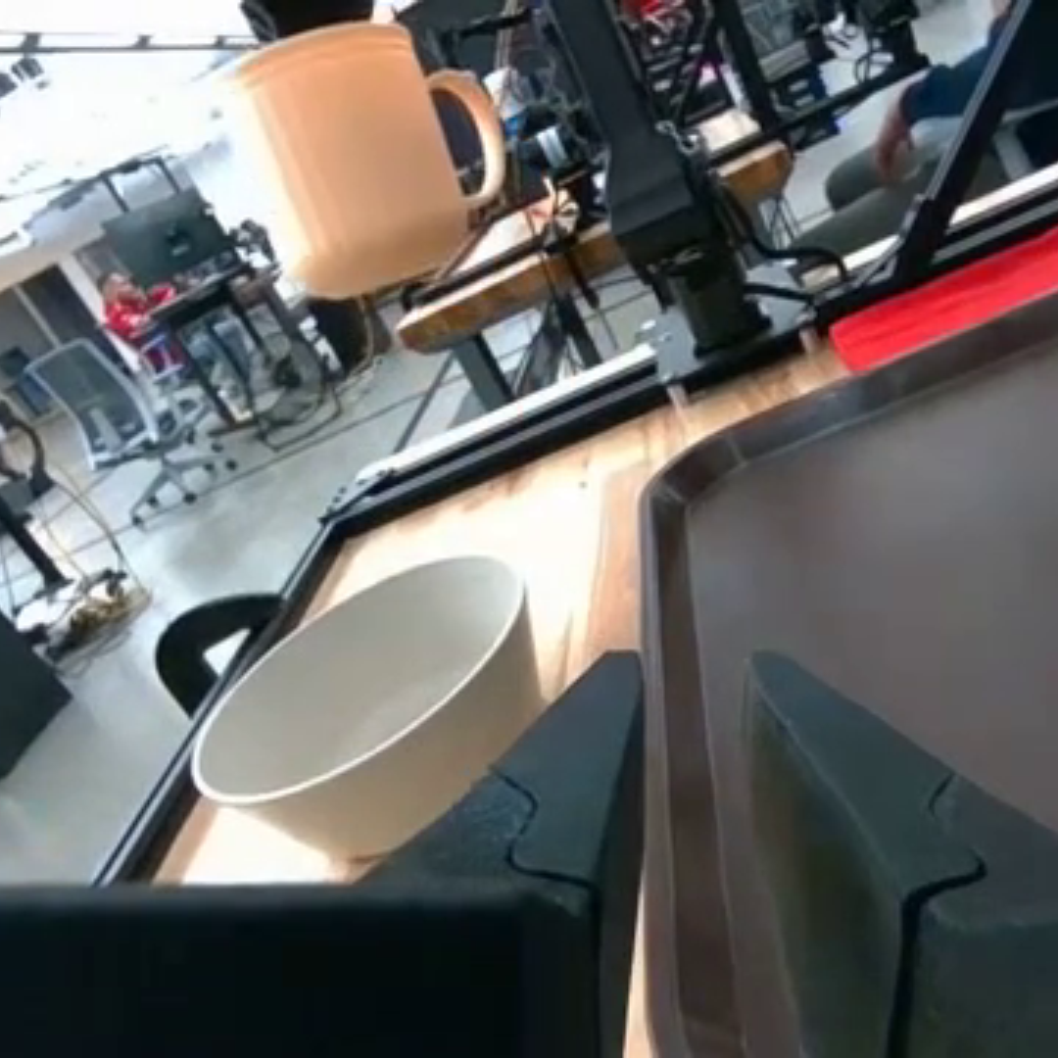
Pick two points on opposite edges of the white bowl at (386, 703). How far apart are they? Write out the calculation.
Actual span ≈ 15.1 cm
Edges: (260, 815), (524, 585)
Span in the image = √((524 - 260)² + (815 - 585)²) = 350 px
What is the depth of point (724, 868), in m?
0.323
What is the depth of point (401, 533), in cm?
77.0
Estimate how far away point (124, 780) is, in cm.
257.5
